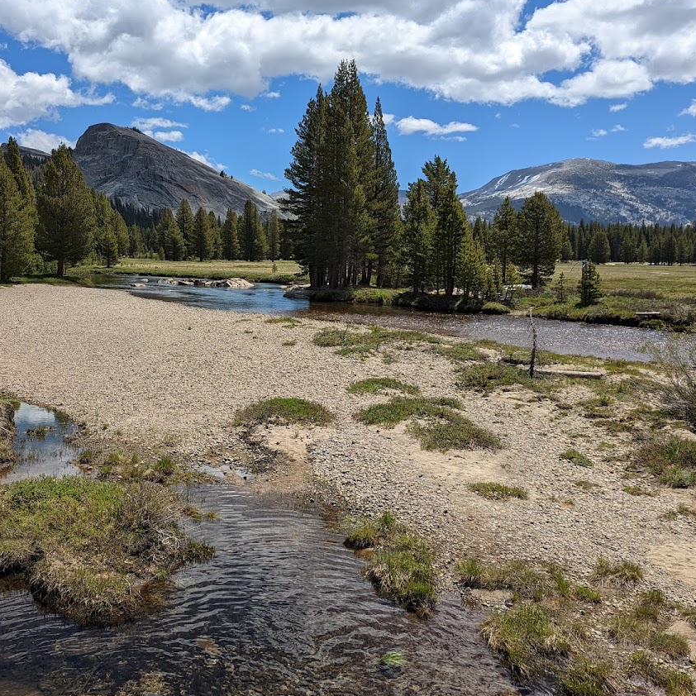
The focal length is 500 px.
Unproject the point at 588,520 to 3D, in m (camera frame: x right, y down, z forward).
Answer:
(5.95, 4.25, 12.48)

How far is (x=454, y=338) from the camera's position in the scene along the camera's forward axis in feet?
127

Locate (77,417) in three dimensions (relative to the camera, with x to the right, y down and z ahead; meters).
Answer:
(-10.14, 2.61, 18.72)

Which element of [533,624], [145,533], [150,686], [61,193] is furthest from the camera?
[61,193]

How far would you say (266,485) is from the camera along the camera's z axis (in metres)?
14.3

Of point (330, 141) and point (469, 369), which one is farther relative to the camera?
point (330, 141)

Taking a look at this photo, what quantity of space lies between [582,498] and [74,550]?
12371 mm

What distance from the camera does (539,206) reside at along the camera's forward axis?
70175 millimetres

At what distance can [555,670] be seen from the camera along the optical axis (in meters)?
8.04

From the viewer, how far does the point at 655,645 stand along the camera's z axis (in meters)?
8.40

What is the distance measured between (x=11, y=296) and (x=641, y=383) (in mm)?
55013

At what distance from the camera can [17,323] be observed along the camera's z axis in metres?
36.3

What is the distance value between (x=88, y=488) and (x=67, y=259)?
2878 inches

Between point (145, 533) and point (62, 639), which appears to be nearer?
point (62, 639)

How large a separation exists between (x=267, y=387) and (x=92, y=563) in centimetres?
1347

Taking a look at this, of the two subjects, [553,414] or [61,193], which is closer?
[553,414]

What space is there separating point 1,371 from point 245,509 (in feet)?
60.6

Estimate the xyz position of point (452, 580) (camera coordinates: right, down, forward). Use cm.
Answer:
(214, 474, 1030)

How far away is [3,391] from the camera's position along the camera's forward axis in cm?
2145

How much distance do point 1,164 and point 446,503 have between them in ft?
256

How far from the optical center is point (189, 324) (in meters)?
40.0

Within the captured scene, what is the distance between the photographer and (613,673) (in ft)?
25.9

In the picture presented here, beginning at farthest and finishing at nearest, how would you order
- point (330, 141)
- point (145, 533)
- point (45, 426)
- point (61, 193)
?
point (61, 193) → point (330, 141) → point (45, 426) → point (145, 533)
